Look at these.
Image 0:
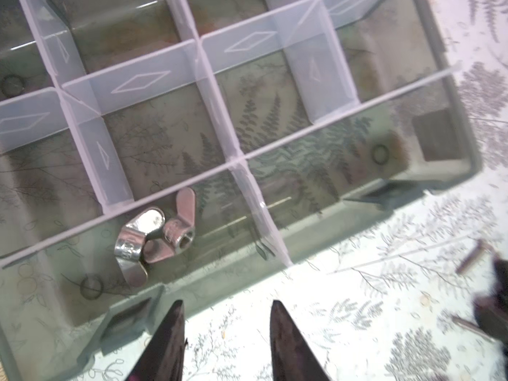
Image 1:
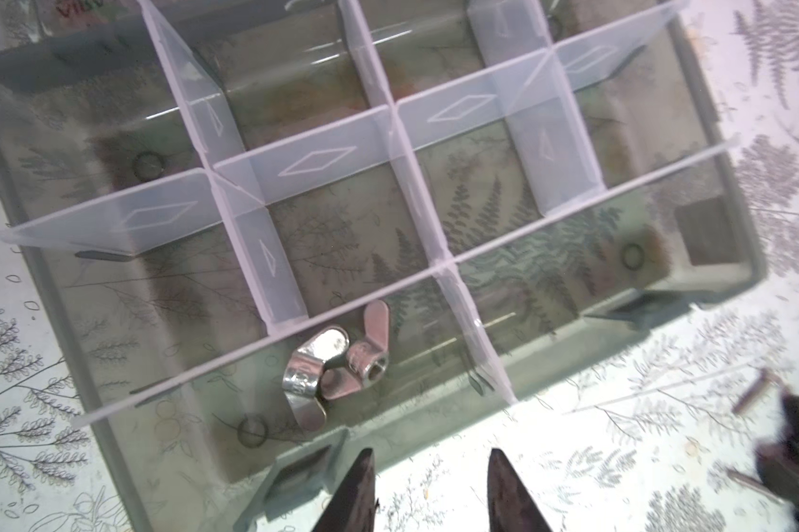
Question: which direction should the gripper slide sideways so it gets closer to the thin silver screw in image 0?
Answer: right

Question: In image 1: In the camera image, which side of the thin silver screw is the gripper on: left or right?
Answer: left

